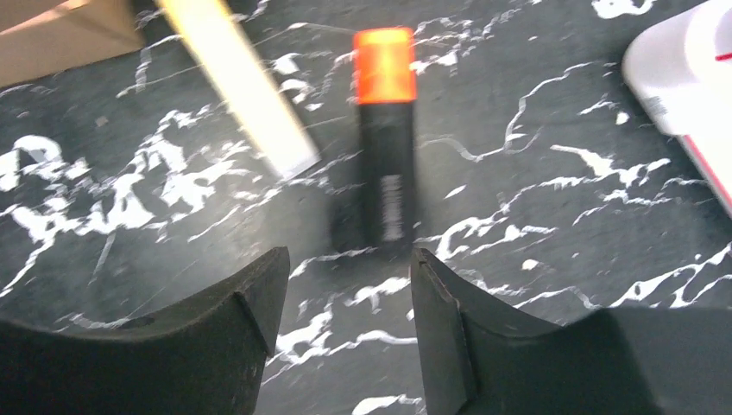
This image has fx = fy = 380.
> How big is the sideways gap from the hand to the yellow marker seen at <217, 42>, and which way?
A) left by 59 mm
B) right by 59 mm
A
> how much further forward from the fingertips to the orange-capped black marker seen at <382, 45>
A) 153 mm
B) 87 mm
B
> Is the gripper more to the left than the orange-capped black marker seen at <382, 45> is?
A) No
B) Yes
B
> How far ahead of your fingertips is the yellow marker seen at <217, 42>, counting only the way the gripper faces?
A) 9 mm
B) 19 mm
C) 40 mm
D) 85 mm
D
